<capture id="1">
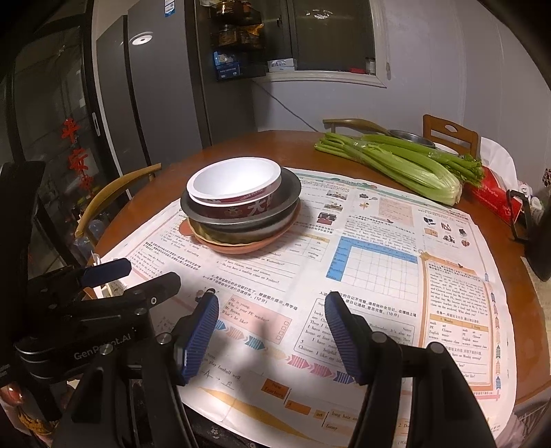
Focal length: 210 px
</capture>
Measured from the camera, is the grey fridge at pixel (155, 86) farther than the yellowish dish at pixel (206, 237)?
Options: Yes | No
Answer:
Yes
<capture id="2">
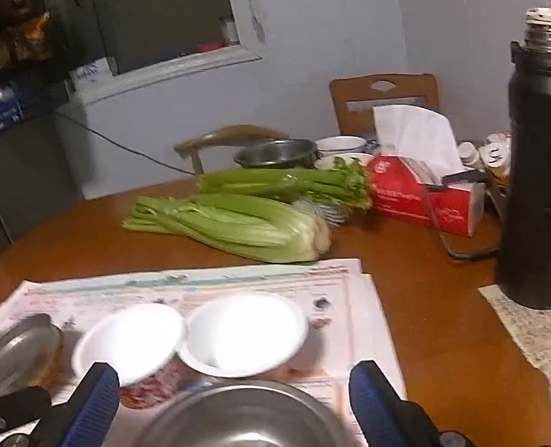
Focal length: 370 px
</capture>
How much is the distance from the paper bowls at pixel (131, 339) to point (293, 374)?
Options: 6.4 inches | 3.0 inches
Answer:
6.4 inches
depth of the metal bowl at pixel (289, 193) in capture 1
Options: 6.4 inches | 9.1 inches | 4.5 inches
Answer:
9.1 inches
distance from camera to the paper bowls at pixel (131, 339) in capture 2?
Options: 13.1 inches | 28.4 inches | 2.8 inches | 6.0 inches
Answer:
13.1 inches
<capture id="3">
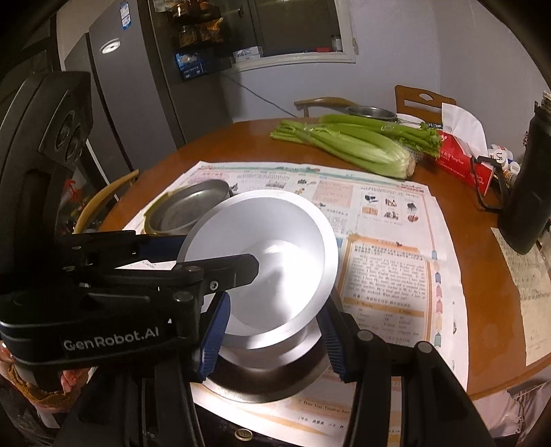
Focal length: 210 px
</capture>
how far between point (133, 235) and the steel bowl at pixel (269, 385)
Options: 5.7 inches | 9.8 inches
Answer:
5.7 inches
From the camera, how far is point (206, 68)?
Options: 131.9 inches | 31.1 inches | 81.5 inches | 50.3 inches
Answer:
31.1 inches
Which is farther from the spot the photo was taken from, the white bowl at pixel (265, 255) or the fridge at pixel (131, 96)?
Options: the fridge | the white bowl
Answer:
the fridge
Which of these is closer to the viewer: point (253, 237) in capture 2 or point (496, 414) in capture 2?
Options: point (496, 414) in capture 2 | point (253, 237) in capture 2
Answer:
point (496, 414) in capture 2
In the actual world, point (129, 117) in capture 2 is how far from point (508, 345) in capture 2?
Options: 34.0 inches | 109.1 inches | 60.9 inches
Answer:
60.9 inches
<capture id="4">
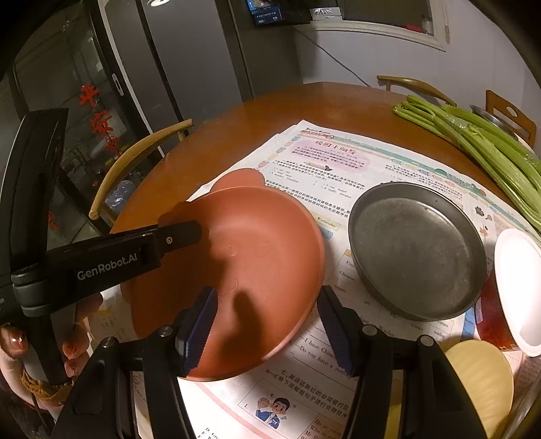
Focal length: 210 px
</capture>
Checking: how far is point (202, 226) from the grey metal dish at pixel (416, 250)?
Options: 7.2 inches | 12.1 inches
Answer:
7.2 inches
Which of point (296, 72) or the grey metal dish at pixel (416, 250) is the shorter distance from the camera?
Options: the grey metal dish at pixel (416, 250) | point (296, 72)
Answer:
the grey metal dish at pixel (416, 250)
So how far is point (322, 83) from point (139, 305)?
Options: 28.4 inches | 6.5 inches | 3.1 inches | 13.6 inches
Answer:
28.4 inches
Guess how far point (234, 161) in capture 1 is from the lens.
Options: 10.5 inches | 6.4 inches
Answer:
10.5 inches
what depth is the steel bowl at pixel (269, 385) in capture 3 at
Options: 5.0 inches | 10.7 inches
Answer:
5.0 inches
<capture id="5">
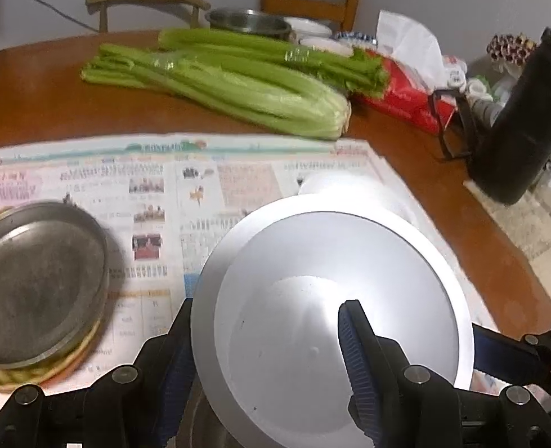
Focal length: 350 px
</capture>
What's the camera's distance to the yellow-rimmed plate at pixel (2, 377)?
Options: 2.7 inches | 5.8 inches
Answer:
5.8 inches
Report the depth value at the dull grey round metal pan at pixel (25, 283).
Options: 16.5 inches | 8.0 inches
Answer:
8.0 inches
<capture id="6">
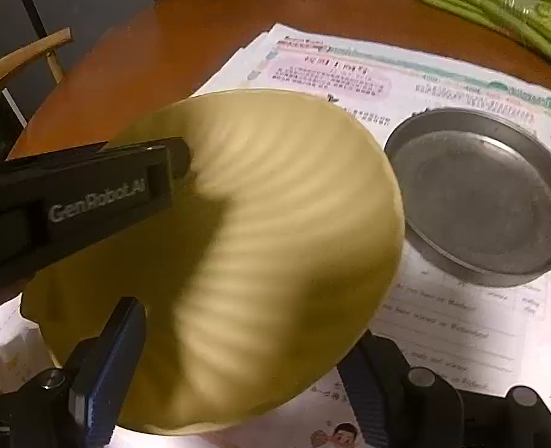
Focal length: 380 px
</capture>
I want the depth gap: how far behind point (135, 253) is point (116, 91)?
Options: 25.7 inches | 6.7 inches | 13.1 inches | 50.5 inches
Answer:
6.7 inches
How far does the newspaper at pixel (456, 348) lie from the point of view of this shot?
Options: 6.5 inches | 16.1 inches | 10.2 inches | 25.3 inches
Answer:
6.5 inches
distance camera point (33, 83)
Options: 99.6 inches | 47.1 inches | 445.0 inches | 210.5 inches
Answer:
47.1 inches
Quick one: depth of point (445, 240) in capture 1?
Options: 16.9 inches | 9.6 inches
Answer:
9.6 inches
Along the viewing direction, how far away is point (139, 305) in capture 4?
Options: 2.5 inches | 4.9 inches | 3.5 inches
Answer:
4.9 inches
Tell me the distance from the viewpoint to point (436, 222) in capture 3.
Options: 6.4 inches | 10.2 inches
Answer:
10.2 inches
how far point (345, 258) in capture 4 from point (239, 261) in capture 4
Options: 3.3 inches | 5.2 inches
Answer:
3.3 inches
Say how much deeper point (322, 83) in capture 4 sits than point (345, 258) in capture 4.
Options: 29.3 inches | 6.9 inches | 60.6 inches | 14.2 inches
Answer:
14.2 inches
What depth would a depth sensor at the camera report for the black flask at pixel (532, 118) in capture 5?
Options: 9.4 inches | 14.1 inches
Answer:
14.1 inches
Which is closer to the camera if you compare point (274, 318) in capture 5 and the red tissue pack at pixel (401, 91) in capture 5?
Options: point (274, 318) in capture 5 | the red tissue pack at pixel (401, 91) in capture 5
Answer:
point (274, 318) in capture 5
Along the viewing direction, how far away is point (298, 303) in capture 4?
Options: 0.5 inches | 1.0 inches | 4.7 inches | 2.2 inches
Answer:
4.7 inches
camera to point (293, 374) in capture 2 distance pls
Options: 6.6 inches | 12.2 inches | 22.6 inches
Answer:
12.2 inches
